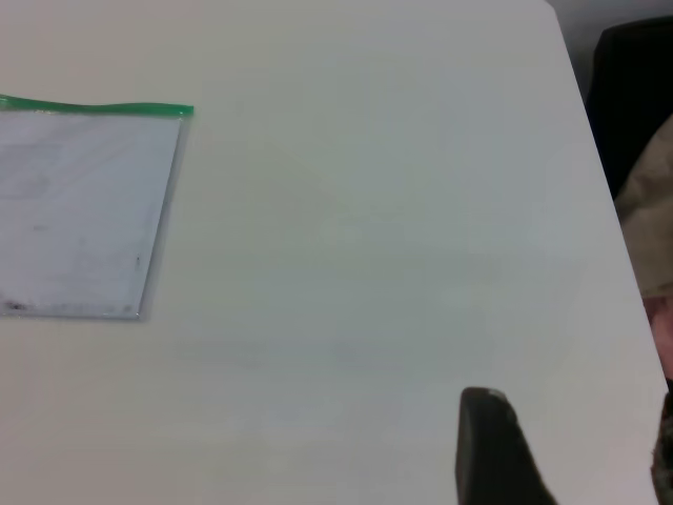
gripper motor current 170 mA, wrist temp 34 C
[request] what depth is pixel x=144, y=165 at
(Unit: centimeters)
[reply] approx. 59.6cm
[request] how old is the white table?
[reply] Can't tell the table's age from a photo.
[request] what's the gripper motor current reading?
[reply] 170 mA
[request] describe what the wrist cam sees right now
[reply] A mostly bare white tabletop fills the view, with a flat greyish rectangular item with a green strip along its top edge at the left. Dark gripper fingers poke in at the bottom right. Past the table's right edge there are some black, tan and pinkish things.
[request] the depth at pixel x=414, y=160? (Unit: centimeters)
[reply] approx. 60.8cm
